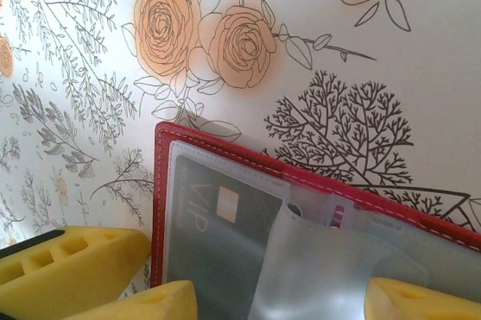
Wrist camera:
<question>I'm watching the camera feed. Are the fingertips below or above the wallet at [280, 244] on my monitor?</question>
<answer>below</answer>
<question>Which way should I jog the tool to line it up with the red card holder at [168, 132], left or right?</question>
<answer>left</answer>
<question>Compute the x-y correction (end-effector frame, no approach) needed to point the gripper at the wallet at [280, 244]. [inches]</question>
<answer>left by 0.0in, up by 0.4in</answer>
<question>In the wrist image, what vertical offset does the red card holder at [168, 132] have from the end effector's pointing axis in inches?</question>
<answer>up by 1.1in</answer>
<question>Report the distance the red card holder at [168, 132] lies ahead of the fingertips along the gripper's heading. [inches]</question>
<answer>2.3in</answer>
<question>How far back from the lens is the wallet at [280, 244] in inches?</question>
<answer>3.9in</answer>
